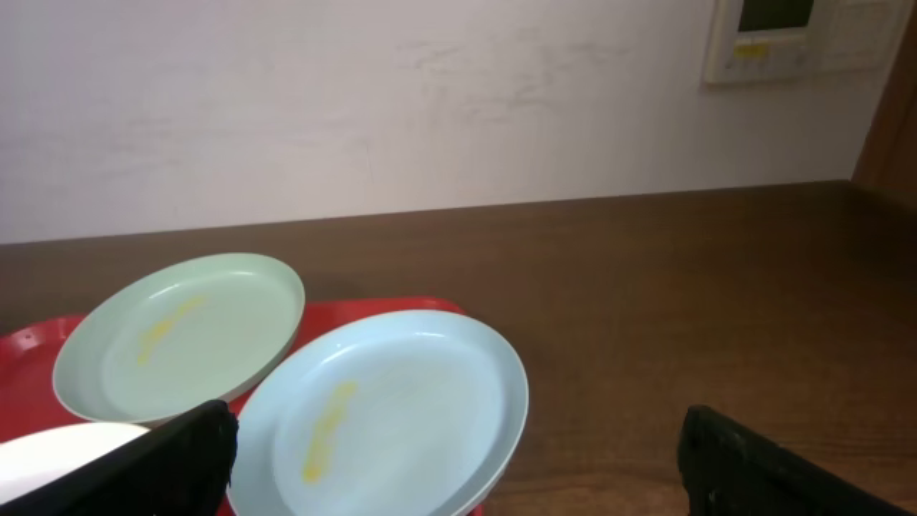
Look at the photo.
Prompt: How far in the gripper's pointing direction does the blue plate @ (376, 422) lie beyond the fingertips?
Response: 0.160 m

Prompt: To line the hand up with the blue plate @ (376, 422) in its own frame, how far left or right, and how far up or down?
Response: 0.052 m left, then 0.155 m down

